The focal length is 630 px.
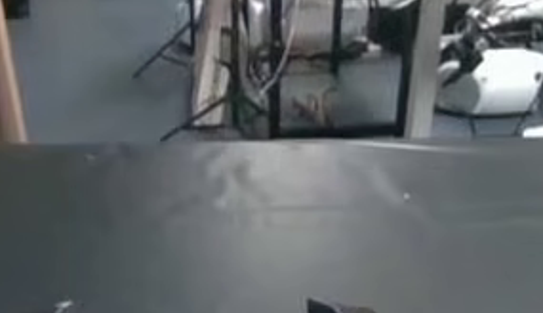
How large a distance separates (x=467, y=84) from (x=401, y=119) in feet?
1.473

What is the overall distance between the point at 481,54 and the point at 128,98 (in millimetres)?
1803

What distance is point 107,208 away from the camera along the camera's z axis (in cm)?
49.7

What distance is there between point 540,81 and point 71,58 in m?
2.536

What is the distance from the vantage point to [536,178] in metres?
0.564

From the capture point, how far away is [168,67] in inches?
139.72

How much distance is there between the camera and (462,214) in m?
0.505

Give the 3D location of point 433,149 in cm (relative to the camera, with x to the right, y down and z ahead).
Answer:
(14.5, -0.6, 61.0)

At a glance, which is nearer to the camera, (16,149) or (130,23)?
(16,149)

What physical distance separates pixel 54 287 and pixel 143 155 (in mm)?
204

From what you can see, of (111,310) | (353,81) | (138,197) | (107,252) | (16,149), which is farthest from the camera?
(353,81)

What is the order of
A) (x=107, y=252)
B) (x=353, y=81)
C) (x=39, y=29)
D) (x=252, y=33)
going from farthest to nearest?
1. (x=39, y=29)
2. (x=353, y=81)
3. (x=252, y=33)
4. (x=107, y=252)

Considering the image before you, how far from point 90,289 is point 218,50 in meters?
2.208

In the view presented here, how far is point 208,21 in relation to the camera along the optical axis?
2554 mm

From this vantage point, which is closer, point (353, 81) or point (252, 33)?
point (252, 33)

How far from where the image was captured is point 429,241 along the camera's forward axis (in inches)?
18.52

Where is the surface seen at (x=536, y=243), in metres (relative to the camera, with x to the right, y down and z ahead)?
(0.181, 0.061, 0.473)

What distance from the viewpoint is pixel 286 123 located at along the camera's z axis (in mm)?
2776

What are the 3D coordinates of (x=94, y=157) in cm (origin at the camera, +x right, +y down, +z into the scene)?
(-16.9, 0.1, 58.0)

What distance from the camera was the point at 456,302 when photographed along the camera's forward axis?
0.409m

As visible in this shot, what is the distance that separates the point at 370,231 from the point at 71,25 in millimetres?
4375

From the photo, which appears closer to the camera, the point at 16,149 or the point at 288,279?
the point at 288,279

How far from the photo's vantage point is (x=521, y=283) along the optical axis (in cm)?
43.1
